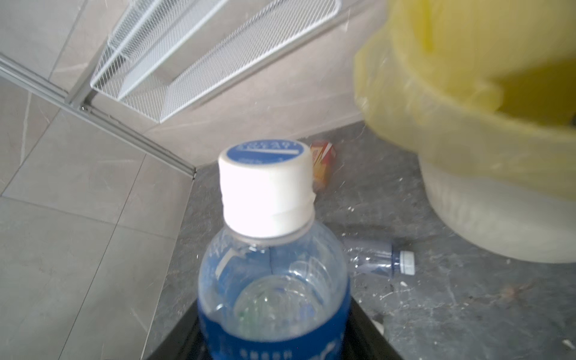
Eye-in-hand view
Input: Can you tell how far the point at (250, 38) is from the camera?
Output: Roughly 13.5 in
Input: What depth would a depth sensor at the camera report for the point at (275, 193)?
Output: Roughly 2.5 in
Input: Need depth of the point at (344, 303) from the camera.
Output: Roughly 2.7 in
